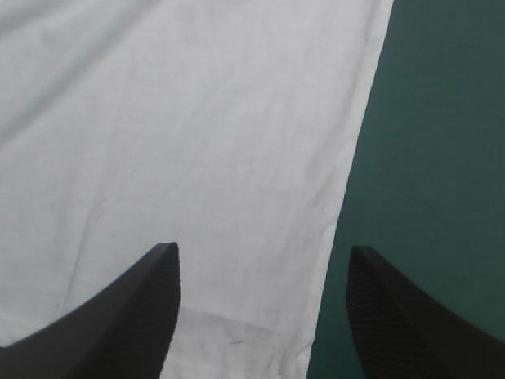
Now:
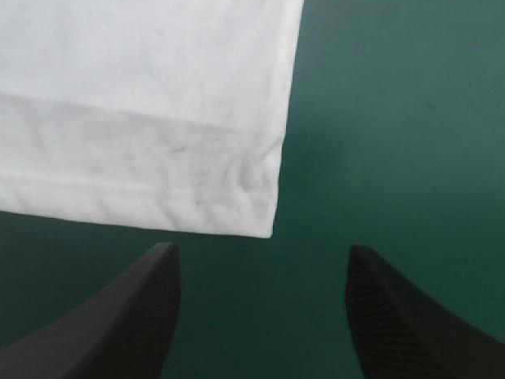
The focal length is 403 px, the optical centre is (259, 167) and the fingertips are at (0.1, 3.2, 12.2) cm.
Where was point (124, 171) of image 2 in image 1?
[197, 354]
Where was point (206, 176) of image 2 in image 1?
[254, 364]
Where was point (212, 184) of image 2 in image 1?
[258, 371]
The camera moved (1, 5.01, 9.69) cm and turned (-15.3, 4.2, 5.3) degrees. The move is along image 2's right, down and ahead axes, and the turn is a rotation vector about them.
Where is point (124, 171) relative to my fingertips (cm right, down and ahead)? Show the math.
Match in image 1: (197, 354)
Lens distortion: small
With the camera's turn undone = (197, 354) rotated by (15.3, -4.2, -5.3) degrees = (184, 242)
Shift in y = 242 - 171 = 71 px
Pixels from centre = 242 - 167 = 75 px
Depth = (focal length · move down - pixels from centre · move ahead) / shift = (403 · 5.01 - 75 · 9.69) / 71 = (2019.03 - 726.75) / 71 = 1292.28 / 71 = 18.2 cm
Right of the camera = (x - centre x) · depth / focal length = (124 - 259) · 18.2 / 403 = -6.1 cm
Down from the camera = (y - centre y) · depth / focal length = (171 - 167) · 18.2 / 403 = 0.2 cm
Offset = (right, down, depth) - fingertips = (-6.1, 0.2, 18.2) - (0.1, 3.2, 12.2) = (-6.2, -3.0, 6.0) cm
Would closing now pinch that exact spot? no
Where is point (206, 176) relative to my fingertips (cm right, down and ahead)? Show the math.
Match in image 1: (254, 364)
Lens distortion: small
With the camera's turn undone = (254, 364) rotated by (15.3, -4.2, -5.3) degrees = (238, 245)
Shift in y = 245 - 176 = 69 px
Pixels from centre = 245 - 167 = 78 px
Depth = (focal length · move down - pixels from centre · move ahead) / shift = (403 · 5.01 - 78 · 9.69) / 69 = (2019.03 - 755.82) / 69 = 1263.21 / 69 = 18.3 cm
Right of the camera = (x - centre x) · depth / focal length = (206 - 259) · 18.3 / 403 = -2.4 cm
Down from the camera = (y - centre y) · depth / focal length = (176 - 167) · 18.3 / 403 = 0.4 cm
Offset = (right, down, depth) - fingertips = (-2.4, 0.4, 18.3) - (0.1, 3.2, 12.2) = (-2.5, -2.8, 6.1) cm
Would closing now pinch that exact spot? no
